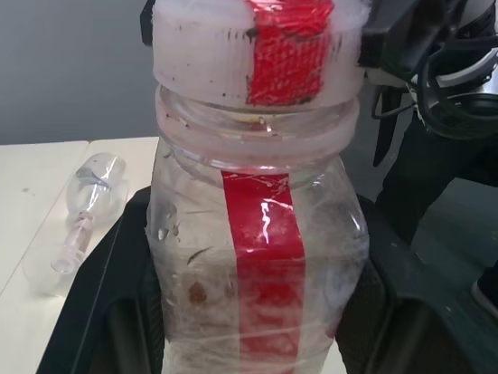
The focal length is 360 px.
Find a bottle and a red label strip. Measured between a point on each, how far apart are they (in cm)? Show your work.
Bottle: at (258, 233), depth ≈ 5.9 cm
Red label strip: at (282, 63), depth ≈ 5.4 cm
Gap across the image ≈ 2.7 cm
Depth gap = 5.9 - 5.4 = 0.5 cm
Total distance = √(gap across the image² + depth gap²) = √(2.7² + 0.5²) = 2.7 cm
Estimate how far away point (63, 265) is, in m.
0.324
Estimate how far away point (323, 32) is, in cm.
5.4
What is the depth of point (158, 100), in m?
0.065
